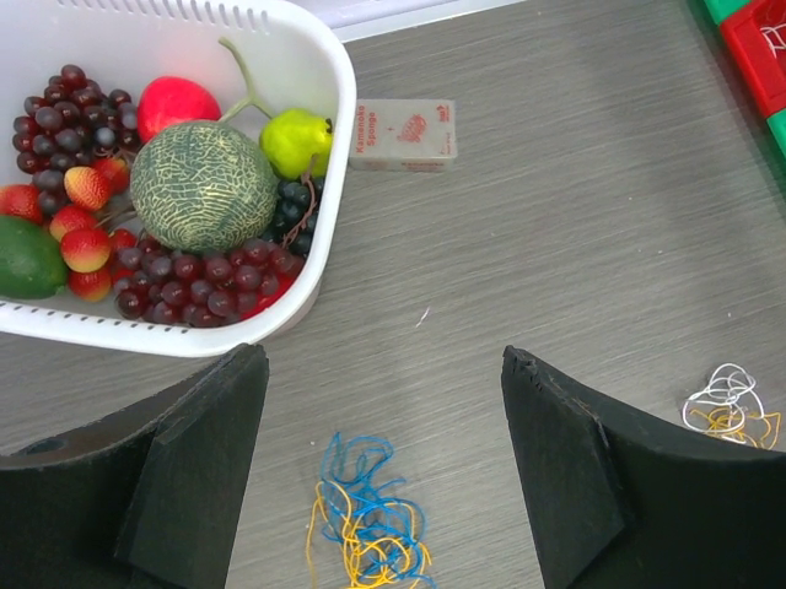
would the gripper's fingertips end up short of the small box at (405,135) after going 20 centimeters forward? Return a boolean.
True
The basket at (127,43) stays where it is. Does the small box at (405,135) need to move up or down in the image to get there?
up
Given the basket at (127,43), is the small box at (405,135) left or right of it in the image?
right
